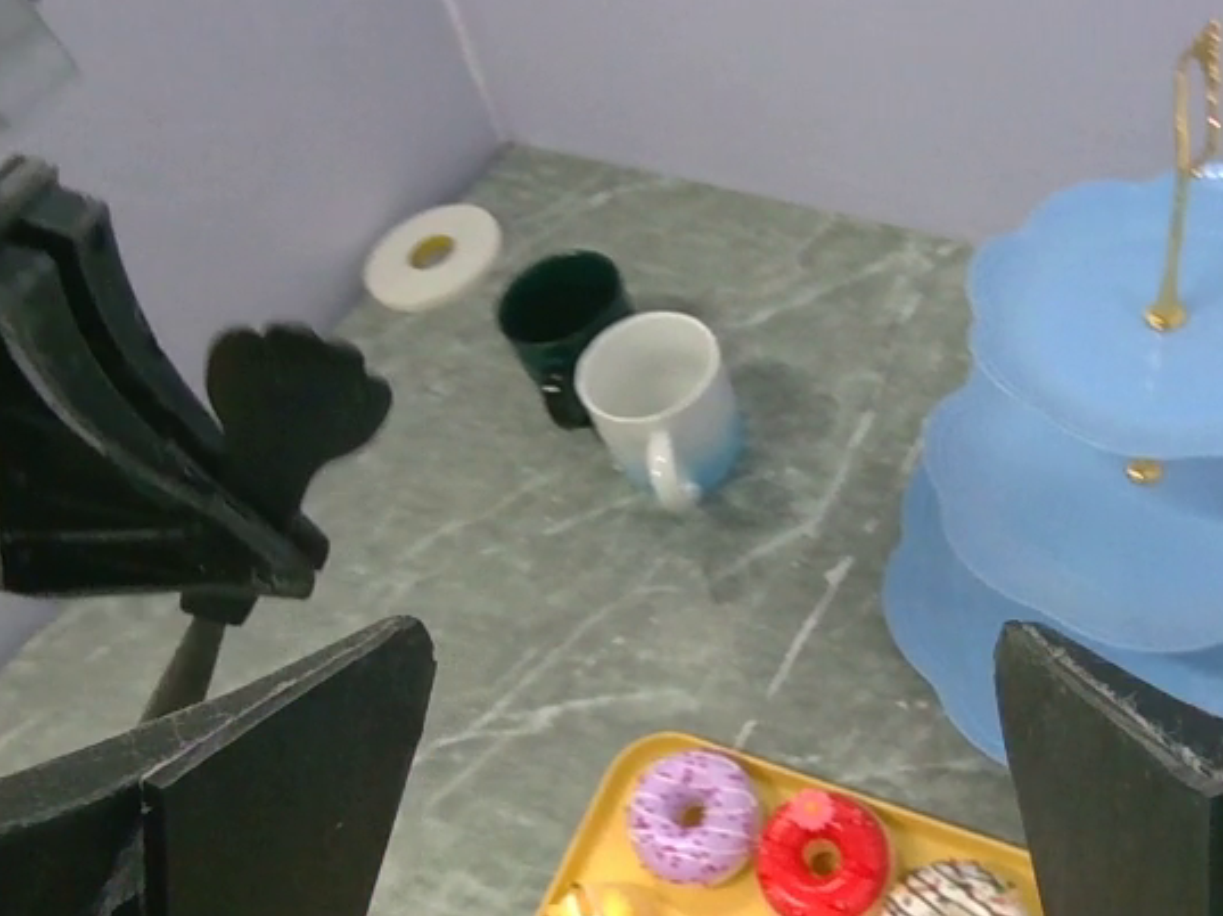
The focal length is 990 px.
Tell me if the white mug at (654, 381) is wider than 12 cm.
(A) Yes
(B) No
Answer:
B
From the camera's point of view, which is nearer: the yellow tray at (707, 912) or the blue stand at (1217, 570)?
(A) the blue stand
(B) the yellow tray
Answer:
A
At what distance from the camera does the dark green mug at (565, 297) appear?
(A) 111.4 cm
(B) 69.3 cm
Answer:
B
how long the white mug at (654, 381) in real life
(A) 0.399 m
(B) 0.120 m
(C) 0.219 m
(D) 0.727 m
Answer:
B
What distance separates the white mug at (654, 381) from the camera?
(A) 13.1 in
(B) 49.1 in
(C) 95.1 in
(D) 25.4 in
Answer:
D
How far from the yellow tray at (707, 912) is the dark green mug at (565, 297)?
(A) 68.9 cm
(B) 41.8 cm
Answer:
B
